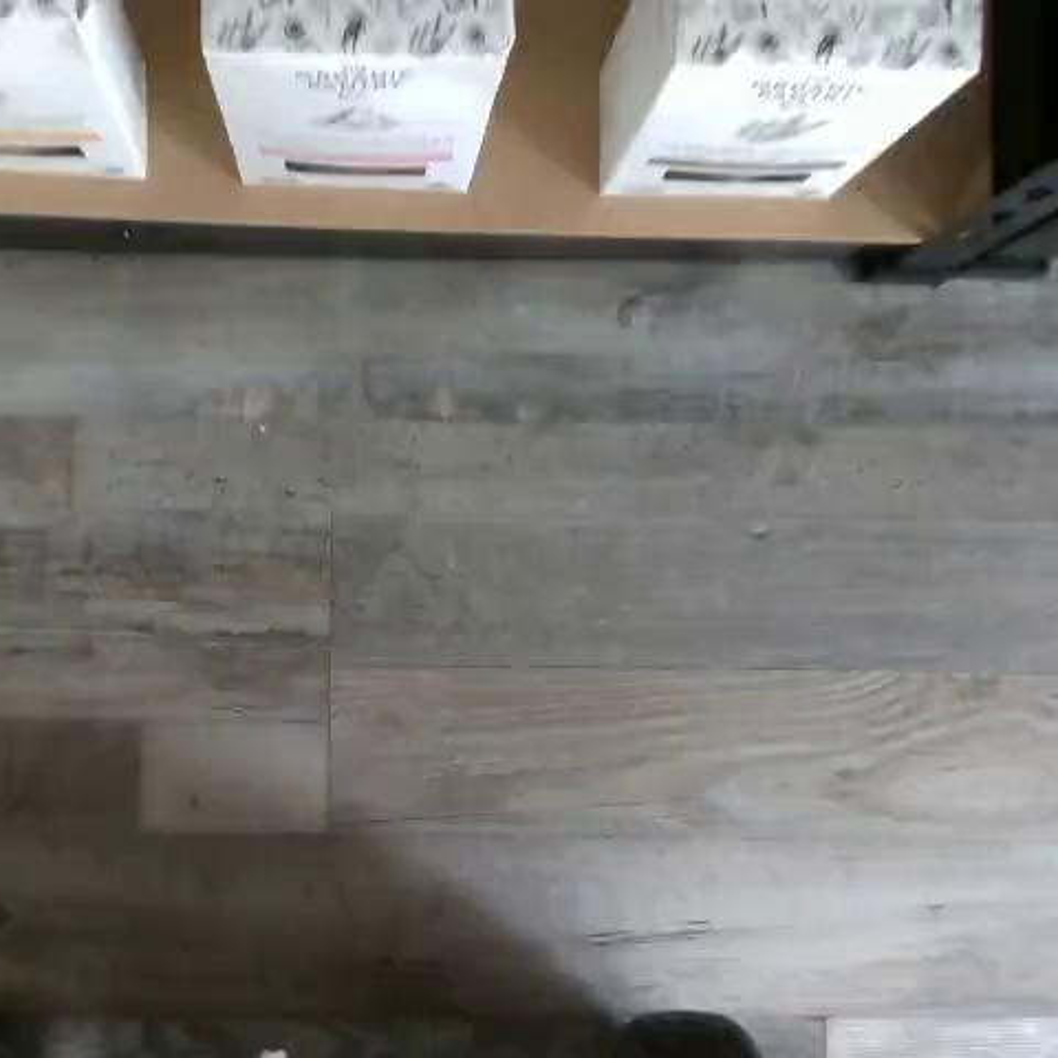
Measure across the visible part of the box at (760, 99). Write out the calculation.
Physical size ≈ 16.7 cm
Edges: (602, 99), (946, 99)
Apparent size = 946 - 602 = 344 px
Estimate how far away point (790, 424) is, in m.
0.773
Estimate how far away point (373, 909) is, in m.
0.754
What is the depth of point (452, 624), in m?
0.762
